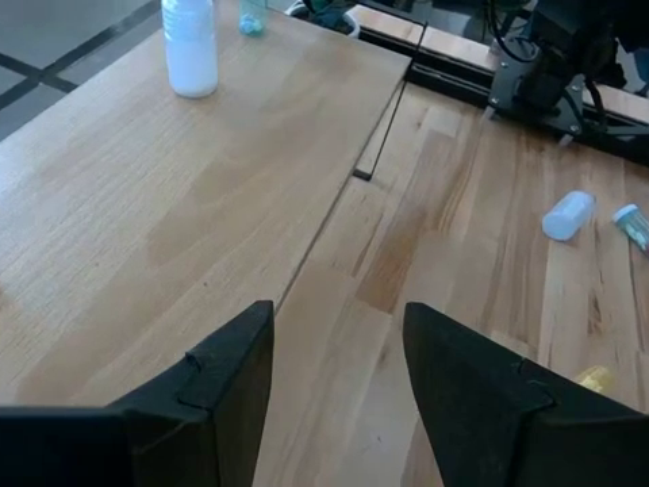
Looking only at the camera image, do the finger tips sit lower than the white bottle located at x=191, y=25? yes
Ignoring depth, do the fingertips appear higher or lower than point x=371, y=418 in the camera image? higher
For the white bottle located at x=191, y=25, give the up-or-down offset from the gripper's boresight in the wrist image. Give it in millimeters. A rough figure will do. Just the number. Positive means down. -93
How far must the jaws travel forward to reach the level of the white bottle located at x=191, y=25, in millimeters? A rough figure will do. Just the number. 203
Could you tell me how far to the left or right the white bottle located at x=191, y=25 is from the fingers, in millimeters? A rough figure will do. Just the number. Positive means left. 82
